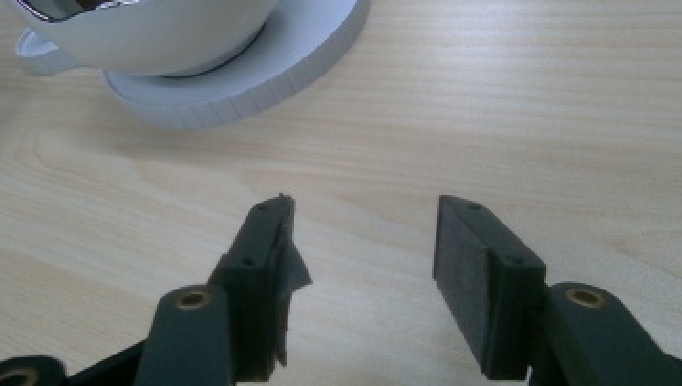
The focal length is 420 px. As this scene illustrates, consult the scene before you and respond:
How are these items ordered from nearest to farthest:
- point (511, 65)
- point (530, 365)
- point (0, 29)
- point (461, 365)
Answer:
point (530, 365) → point (461, 365) → point (511, 65) → point (0, 29)

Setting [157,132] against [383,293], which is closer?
[383,293]

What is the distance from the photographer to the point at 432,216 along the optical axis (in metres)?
0.16

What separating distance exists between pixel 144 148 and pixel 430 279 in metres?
0.16

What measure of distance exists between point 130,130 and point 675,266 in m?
0.25

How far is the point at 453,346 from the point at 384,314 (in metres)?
0.02

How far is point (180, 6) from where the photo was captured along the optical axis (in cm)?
16.2

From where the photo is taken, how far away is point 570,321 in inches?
2.45

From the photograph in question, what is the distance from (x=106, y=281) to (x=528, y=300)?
170mm

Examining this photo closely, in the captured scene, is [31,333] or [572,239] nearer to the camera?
[572,239]

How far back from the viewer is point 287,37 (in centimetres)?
21.6

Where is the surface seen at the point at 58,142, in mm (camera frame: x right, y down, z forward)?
(-168, -30, 240)

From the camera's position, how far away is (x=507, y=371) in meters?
0.08

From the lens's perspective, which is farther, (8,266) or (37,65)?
(37,65)

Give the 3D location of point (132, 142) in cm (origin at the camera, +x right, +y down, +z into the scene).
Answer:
(-11.4, -2.8, 22.3)

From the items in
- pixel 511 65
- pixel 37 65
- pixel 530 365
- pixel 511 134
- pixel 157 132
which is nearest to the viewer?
pixel 530 365

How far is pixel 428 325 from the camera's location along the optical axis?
0.441 feet

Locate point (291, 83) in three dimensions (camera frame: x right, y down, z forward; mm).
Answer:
(-25, -55, 207)

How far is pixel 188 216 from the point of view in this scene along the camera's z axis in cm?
18.4

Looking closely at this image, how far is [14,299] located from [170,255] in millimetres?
79

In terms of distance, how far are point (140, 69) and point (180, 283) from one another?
0.10 m

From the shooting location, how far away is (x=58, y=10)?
7.30 inches

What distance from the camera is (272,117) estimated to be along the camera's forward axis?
207 mm
